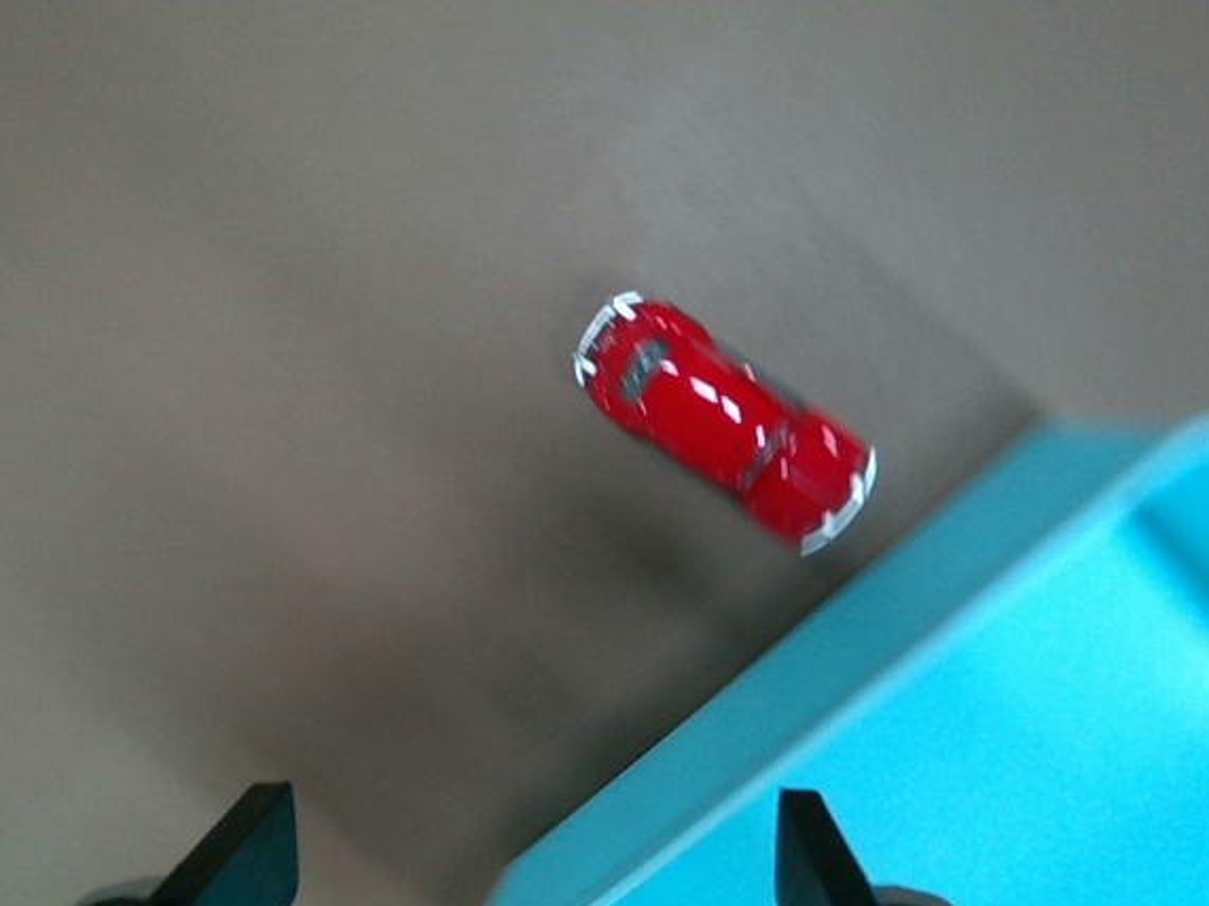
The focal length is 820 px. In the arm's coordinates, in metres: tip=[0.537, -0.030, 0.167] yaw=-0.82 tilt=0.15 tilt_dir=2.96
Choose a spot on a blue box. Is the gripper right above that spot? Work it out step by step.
Blue box: pixel (1023, 714)
Spot straight below the gripper: (619, 570)
Offset right in the image ≈ 0.163 m
Offset up in the image ≈ -0.057 m
Image right, in the arm's axes = (cos(yaw), sin(yaw)) = (cos(-0.82), sin(-0.82)) = (0.682, -0.731)
Image up, in the arm's axes = (-sin(yaw), cos(yaw)) = (0.731, 0.682)
Move = offset right × image right + offset up × image up = 0.163 × (0.682, -0.731) + (-0.057) × (0.731, 0.682) = (0.069, -0.158) m
Goal = tip + move = (0.537, -0.030) + (0.069, -0.158) = (0.606, -0.188) m
Distance to move = √(0.069² + (-0.158)²) = 0.172 m
Lined up (within 0.02 m)? 0.172 ≥ 0.02, so no
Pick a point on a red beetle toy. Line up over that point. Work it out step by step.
Red beetle toy: pixel (651, 369)
Spot straight below the gripper: (619, 570)
Offset right in the image ≈ 0.013 m
Offset up in the image ≈ 0.082 m
Image right, in the arm's axes = (cos(yaw), sin(yaw)) = (cos(-0.82), sin(-0.82)) = (0.682, -0.731)
Image up, in the arm's axes = (-sin(yaw), cos(yaw)) = (0.731, 0.682)
Move = offset right × image right + offset up × image up = 0.013 × (0.682, -0.731) + 0.082 × (0.731, 0.682) = (0.069, 0.046) m
Goal = tip + move = (0.537, -0.030) + (0.069, 0.046) = (0.606, 0.016) m
Distance to move = √(0.069² + 0.046²) = 0.083 m
Lined up before moving (within 0.02 m)? 0.083 ≥ 0.02, so no
